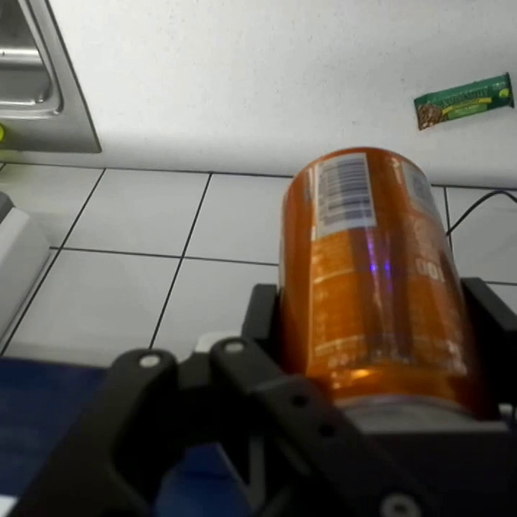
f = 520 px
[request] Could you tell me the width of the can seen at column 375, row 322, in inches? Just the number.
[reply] 2
